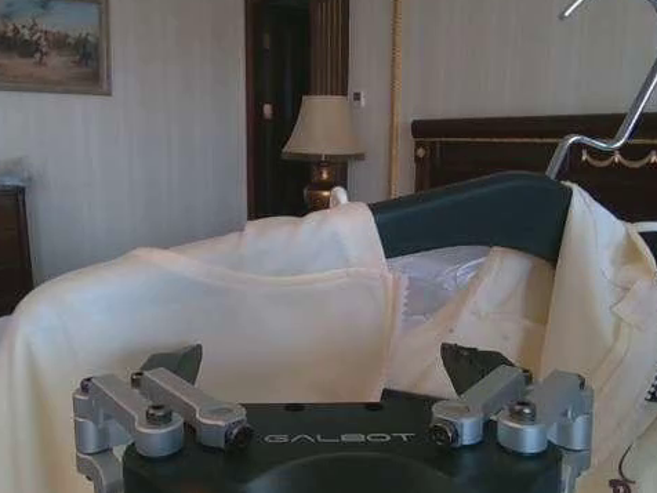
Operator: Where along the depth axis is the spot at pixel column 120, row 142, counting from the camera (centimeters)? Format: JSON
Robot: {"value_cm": 348.2}
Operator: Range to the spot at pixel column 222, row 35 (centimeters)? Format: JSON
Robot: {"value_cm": 377.4}
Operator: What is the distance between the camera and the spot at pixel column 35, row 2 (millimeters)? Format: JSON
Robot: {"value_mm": 3036}
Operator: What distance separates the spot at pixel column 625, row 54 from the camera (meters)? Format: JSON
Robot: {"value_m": 1.847}
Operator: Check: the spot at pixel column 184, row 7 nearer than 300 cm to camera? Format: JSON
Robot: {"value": false}
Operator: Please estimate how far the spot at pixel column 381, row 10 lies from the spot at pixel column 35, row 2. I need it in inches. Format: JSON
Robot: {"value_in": 79.9}
